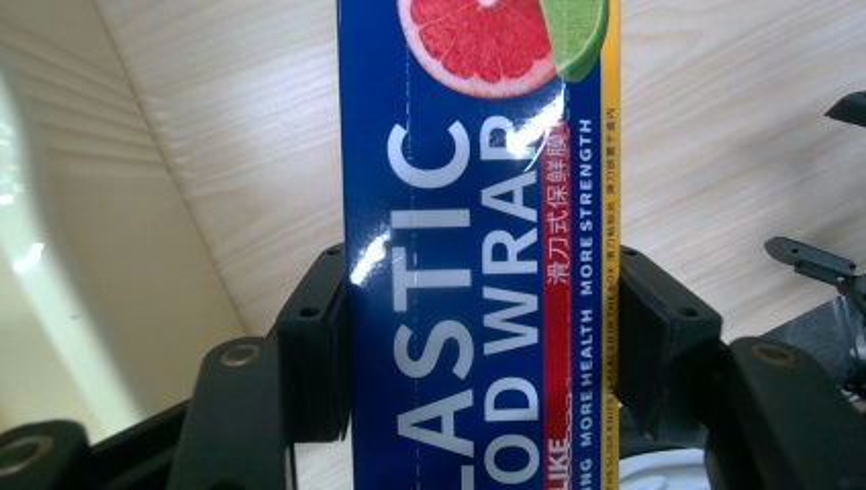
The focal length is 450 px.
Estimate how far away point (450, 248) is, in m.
0.082
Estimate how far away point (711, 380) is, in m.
0.069
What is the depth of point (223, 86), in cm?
25.4
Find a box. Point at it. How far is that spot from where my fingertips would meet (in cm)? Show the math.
Where the fingertips would meet: at (471, 274), depth ~ 11.4 cm
Box: at (478, 123), depth ~ 8.0 cm
Forward = object depth - fingertip depth = 8.0 - 11.4 = -3.4 cm
Right of the fingertips ~ -0.1 cm
Down from the fingertips ~ -3.0 cm
Total distance = sqrt(forward**2 + right**2 + down**2) = sqrt((-3.4)**2 + (-0.1)**2 + (-3.0)**2) = 4.5 cm
